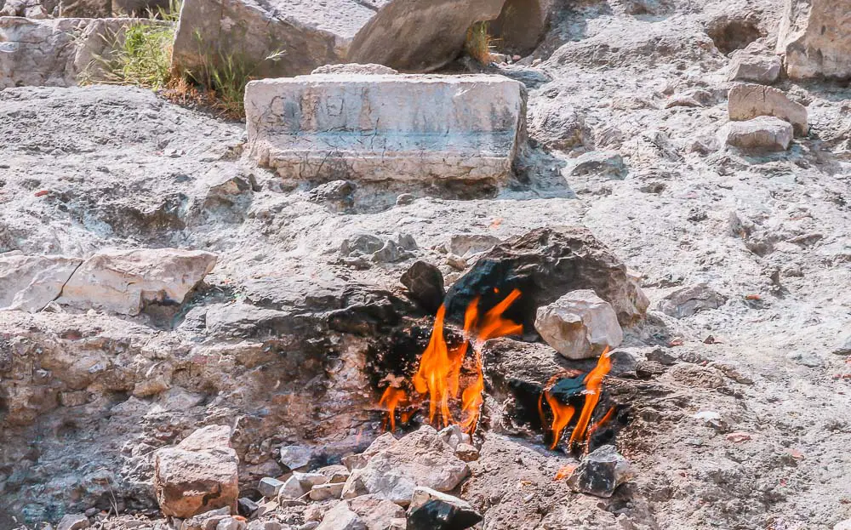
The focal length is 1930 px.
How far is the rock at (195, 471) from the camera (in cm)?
499.6
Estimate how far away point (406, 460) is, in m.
4.90
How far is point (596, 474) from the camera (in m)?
4.57
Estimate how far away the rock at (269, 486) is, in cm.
530.9
